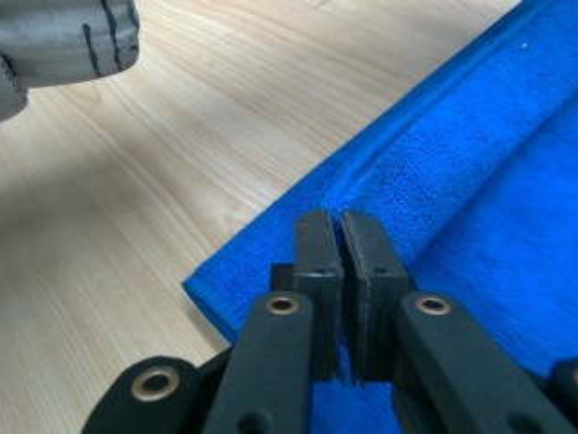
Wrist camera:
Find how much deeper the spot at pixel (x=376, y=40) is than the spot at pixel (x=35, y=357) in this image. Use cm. 9.9 centimetres behind.
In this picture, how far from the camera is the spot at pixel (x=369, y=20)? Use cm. Close to 27.0 centimetres.
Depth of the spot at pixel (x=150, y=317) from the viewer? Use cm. Depth: 15.7 centimetres.
